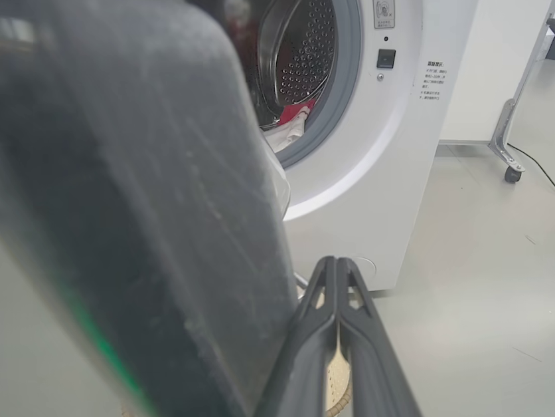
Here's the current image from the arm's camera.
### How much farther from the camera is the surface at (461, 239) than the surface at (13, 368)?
The gap is 195 mm.

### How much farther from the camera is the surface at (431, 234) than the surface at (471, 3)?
The gap is 451 mm.

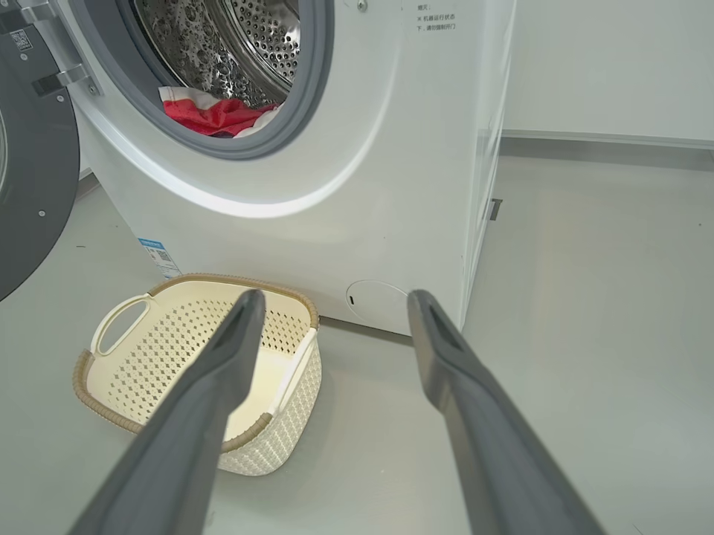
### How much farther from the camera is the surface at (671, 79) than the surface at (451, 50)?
The gap is 426 mm.

